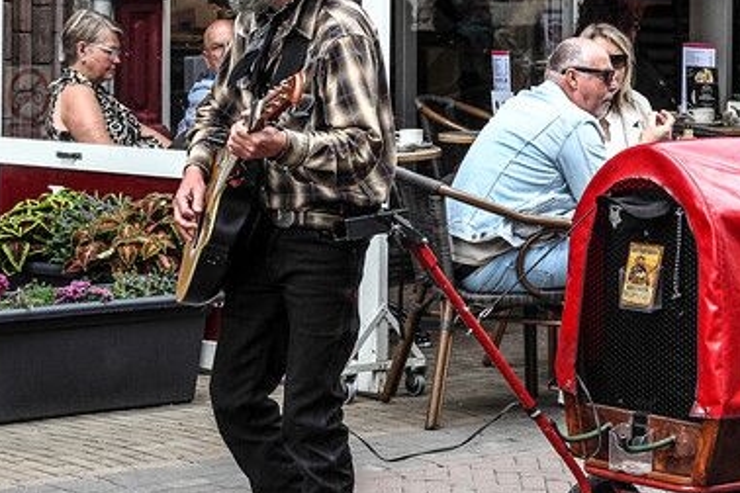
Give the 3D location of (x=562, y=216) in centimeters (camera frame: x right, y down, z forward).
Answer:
(67, -11, 926)

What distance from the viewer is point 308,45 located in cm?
650

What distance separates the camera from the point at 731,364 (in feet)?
21.8

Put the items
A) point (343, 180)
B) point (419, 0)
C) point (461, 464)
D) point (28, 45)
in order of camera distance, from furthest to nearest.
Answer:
point (419, 0)
point (28, 45)
point (461, 464)
point (343, 180)

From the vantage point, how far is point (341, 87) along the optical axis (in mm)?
6439

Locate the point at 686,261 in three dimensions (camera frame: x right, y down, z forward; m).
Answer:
(0.81, 0.04, 6.77)

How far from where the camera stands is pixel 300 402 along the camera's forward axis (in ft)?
21.3

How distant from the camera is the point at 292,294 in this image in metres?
6.49

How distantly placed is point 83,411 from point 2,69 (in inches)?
75.1

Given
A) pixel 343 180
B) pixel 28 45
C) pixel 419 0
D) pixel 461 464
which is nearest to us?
pixel 343 180

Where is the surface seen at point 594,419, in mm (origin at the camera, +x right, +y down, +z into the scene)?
(599, 463, 7082)

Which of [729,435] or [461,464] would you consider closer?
[729,435]

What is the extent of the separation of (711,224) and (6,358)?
327 centimetres

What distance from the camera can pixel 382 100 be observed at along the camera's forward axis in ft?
21.4

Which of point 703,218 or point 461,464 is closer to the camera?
point 703,218

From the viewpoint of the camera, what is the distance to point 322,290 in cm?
647

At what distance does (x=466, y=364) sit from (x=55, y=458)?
2573mm

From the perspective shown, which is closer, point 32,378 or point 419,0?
point 32,378

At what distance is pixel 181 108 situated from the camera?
11.2 m

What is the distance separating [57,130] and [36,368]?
1467 mm

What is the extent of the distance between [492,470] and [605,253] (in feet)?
5.57

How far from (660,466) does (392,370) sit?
9.53 ft

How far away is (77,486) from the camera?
8.21 m
